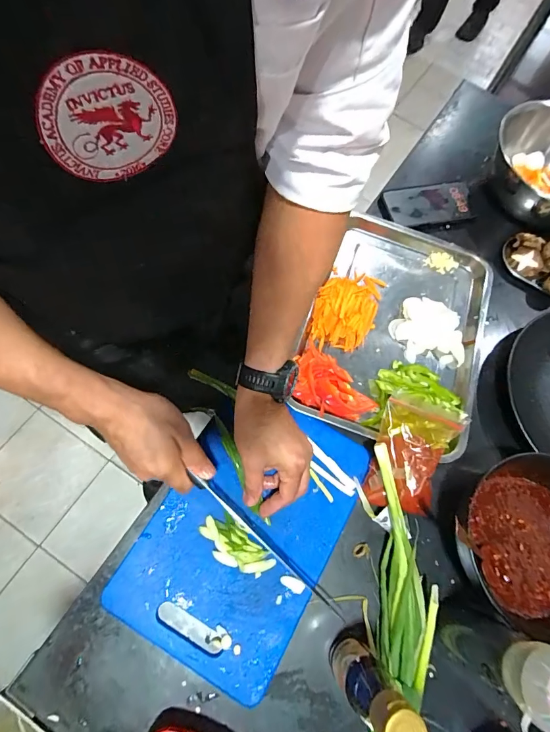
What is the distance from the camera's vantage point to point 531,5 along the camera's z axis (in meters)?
1.84

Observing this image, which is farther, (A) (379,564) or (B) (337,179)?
(A) (379,564)

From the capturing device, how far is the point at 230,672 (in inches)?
14.92

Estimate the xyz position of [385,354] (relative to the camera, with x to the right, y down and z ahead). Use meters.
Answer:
(0.160, -0.017, 0.531)

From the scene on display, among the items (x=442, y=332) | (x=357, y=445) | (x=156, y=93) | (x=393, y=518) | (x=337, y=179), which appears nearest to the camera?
(x=156, y=93)

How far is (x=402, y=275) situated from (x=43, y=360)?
498 mm

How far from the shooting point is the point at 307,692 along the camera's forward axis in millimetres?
387

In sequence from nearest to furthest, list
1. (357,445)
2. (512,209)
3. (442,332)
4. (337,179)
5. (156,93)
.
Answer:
1. (156,93)
2. (337,179)
3. (357,445)
4. (442,332)
5. (512,209)

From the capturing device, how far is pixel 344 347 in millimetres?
526

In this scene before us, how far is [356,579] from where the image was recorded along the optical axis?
0.43m

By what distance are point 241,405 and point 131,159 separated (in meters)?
0.25

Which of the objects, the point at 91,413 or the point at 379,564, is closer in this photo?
the point at 91,413

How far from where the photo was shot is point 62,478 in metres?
1.15

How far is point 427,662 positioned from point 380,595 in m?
0.07

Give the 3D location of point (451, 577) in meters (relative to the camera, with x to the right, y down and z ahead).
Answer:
(0.205, 0.246, 0.429)

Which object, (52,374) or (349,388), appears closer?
(52,374)

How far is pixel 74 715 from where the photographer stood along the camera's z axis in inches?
14.17

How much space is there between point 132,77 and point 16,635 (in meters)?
1.38

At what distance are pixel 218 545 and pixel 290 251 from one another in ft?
1.07

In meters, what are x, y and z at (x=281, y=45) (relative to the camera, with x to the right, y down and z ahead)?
(0.003, -0.152, 0.175)

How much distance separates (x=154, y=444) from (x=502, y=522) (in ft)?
1.36

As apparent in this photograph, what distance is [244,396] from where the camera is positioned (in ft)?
1.29

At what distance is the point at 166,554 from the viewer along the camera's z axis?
0.41m
